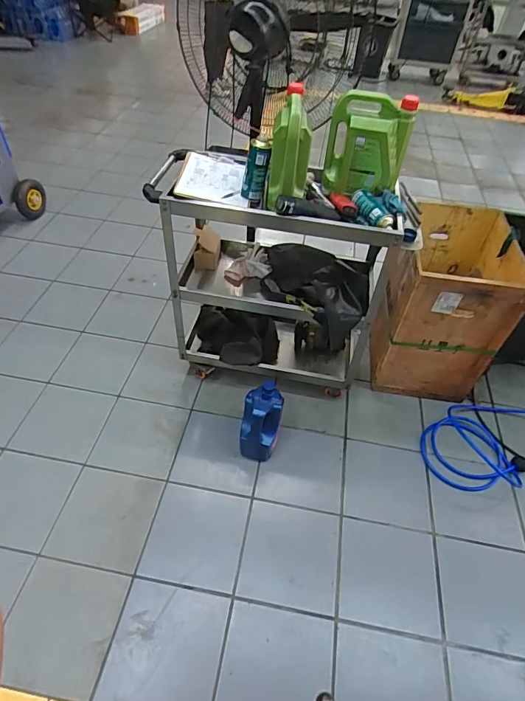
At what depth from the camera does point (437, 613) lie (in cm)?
131.5

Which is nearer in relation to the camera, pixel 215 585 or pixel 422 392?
pixel 215 585

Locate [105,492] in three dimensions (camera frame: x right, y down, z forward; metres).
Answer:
(-0.555, 0.501, 1.474)

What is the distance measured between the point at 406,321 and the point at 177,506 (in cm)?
104.7

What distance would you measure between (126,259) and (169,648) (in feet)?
6.266

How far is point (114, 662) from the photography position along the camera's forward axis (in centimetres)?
115.4

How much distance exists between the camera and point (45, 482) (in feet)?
4.851

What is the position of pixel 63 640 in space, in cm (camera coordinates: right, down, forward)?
(-56.0, 81.2, 117.3)

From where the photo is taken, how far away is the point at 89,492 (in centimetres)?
147.0

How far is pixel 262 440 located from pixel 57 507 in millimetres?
732

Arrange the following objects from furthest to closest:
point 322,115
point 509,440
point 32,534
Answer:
point 509,440, point 322,115, point 32,534

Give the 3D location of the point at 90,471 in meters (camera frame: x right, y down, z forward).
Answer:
(-0.629, 0.440, 1.526)

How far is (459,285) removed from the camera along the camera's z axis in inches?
54.90

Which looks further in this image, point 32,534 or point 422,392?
point 422,392

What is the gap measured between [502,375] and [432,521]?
984 millimetres

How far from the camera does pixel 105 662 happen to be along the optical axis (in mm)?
1150

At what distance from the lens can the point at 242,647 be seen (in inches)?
47.54

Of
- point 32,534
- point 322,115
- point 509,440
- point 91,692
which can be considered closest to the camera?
point 91,692

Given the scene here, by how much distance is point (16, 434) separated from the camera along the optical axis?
159.7 centimetres

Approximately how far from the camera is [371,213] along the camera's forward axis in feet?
3.974

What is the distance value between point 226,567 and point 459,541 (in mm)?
810

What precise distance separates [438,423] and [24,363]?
1823 millimetres
